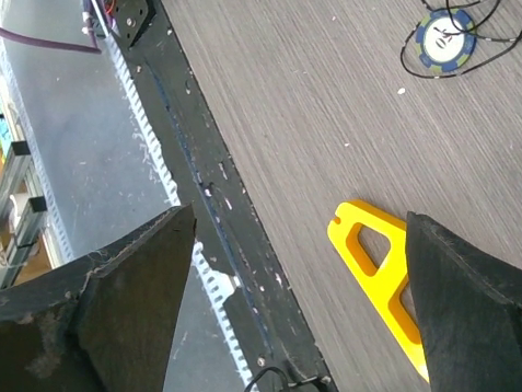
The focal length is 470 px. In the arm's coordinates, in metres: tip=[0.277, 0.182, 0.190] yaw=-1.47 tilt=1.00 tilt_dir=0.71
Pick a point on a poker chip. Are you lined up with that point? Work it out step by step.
Poker chip: pixel (444, 46)
Spot straight below the gripper: (502, 168)
Gap right in the picture ≈ -0.037 m
Gap up in the picture ≈ 0.074 m
Picture right, in the arm's axes = (cos(yaw), sin(yaw)) = (cos(-1.47), sin(-1.47)) = (0.101, -0.995)
Picture up, in the arm's axes = (-sin(yaw), cos(yaw)) = (0.995, 0.101)
Move = gap right × picture right + gap up × picture up = -0.037 × (0.101, -0.995) + 0.074 × (0.995, 0.101) = (0.070, 0.044) m
Target = tip + move = (0.277, 0.182) + (0.070, 0.044) = (0.347, 0.226) m
Distance to move = √(0.070² + 0.044²) = 0.083 m
Lined up (within 0.02 m)? 0.083 ≥ 0.02, so no
